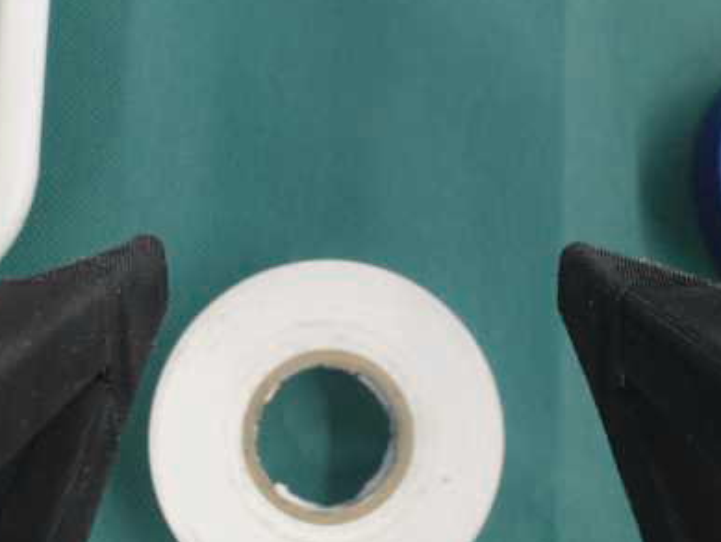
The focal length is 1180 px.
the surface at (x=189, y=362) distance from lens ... 0.250 m
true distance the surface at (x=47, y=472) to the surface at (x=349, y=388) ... 0.141 m
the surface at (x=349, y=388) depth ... 0.272 m
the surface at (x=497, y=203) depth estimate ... 0.283 m
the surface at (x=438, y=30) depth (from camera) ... 0.287 m
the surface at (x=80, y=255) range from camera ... 0.270 m
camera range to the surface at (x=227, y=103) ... 0.279 m
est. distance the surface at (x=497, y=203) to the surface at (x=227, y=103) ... 0.069 m
